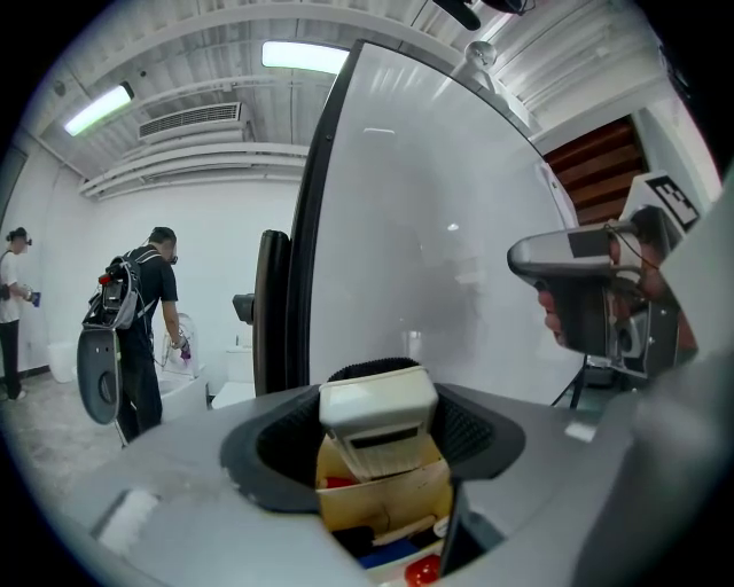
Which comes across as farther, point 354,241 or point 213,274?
point 213,274

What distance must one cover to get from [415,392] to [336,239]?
0.126 metres

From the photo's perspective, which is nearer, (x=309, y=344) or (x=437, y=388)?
(x=437, y=388)

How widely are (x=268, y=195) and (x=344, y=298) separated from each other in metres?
2.194

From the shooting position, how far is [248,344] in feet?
4.890

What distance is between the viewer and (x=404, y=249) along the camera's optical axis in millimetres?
161

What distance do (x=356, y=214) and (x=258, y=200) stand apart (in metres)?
2.165

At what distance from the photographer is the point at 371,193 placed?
0.504 ft

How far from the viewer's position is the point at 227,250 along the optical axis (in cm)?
150.8

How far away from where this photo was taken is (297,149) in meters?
1.306

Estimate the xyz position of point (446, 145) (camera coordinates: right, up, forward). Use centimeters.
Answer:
(11.3, 22.6, 19.9)

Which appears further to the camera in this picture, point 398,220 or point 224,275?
point 224,275

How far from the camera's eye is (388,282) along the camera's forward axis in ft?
0.503

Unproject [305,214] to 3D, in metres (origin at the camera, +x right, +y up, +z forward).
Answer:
(-0.054, 0.065, 0.129)

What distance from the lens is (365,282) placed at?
0.480ft

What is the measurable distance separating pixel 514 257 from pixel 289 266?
0.182 metres

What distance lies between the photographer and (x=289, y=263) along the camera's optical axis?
0.122 m

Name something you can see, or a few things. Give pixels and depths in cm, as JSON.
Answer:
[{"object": "eraser", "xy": [377, 412], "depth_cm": 7.9}]
